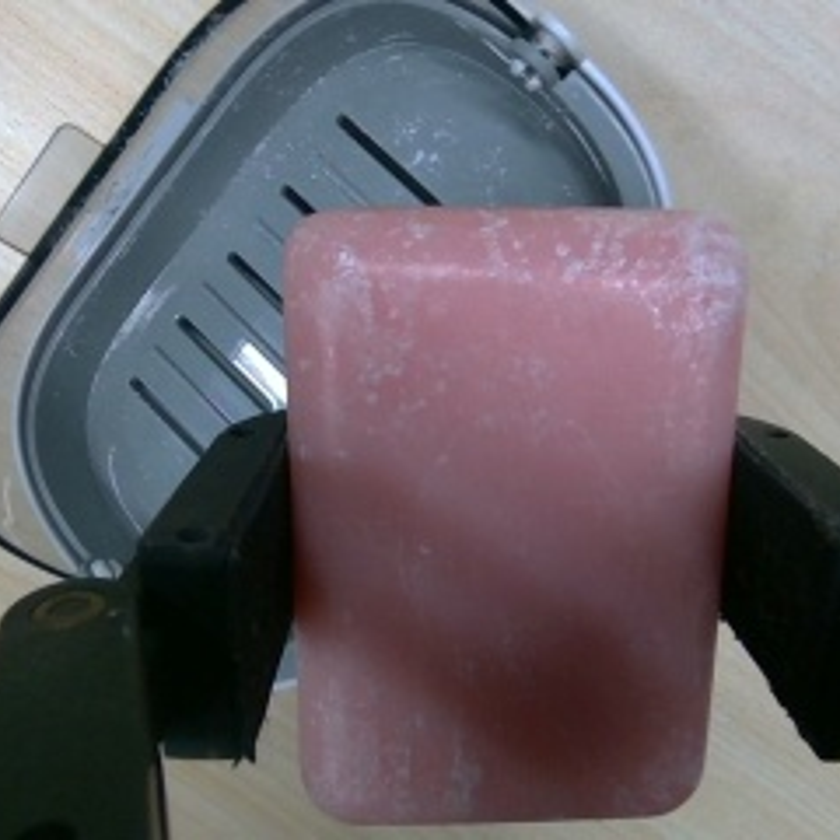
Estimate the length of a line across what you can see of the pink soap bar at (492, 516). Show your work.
True size ≈ 4.7 cm
Endpoints: (295, 516), (722, 516)
Size in pixels = 722 − 295 = 427 px
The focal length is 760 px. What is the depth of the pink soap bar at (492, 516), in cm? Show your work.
Depth = focal length × true size / size in pixels = 760 × 4.7 / 427 = 8.4 cm
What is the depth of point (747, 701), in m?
0.202
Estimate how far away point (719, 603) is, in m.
0.088
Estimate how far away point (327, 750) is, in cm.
8.6
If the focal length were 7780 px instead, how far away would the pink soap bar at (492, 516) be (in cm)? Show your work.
Depth = focal length × true size / size in pixels = 7780 × 4.7 / 427 = 85.6 cm
